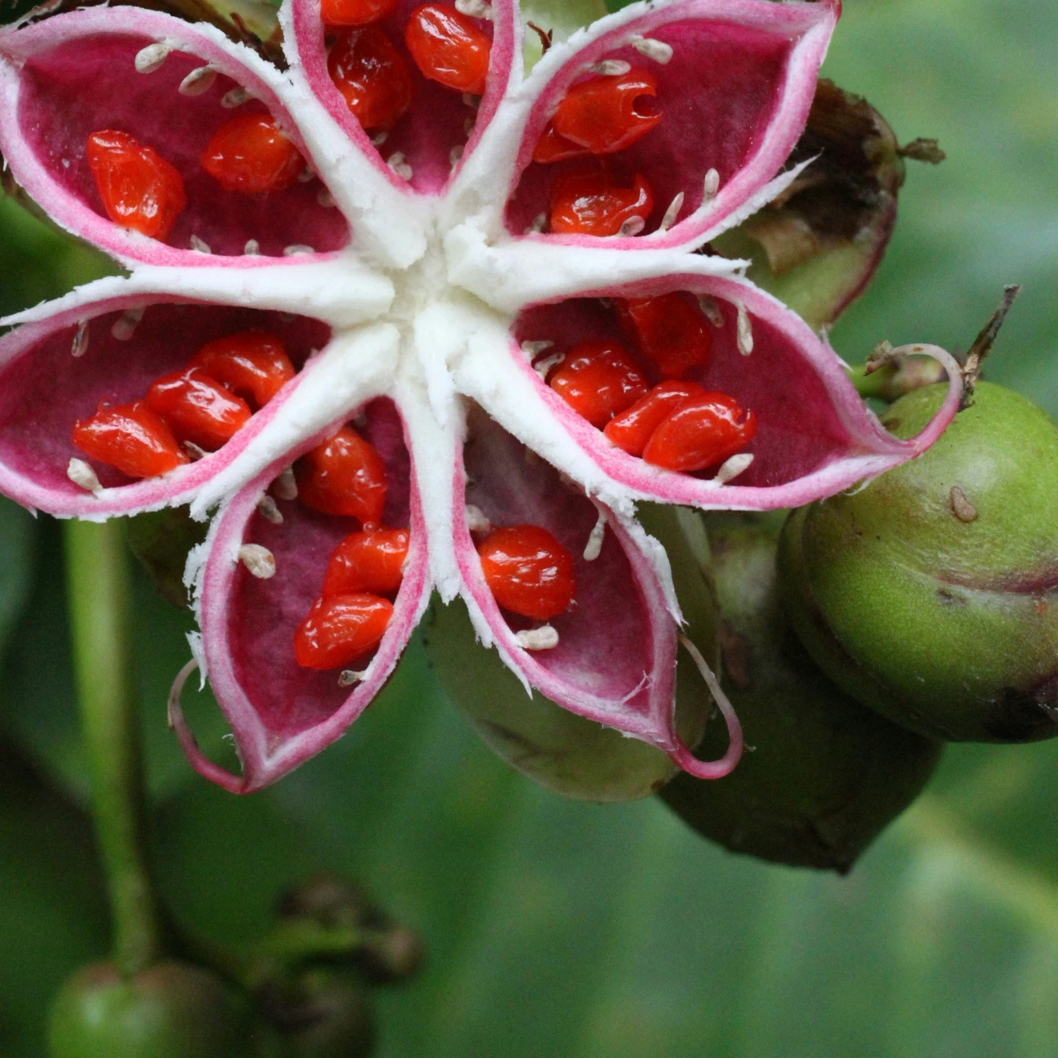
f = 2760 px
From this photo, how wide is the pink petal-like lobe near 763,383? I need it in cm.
Around 1.0 centimeters, I'd say.
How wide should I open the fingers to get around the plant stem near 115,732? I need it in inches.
It measures about 0.1 inches.
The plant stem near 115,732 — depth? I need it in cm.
I'd say 15.0 centimeters.
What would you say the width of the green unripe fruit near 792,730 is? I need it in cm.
About 1.9 centimeters across.
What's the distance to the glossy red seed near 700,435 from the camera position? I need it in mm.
Roughly 131 millimeters from the viewpoint.
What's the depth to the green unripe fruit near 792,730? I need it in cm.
It's roughly 13.6 centimeters from the lens.
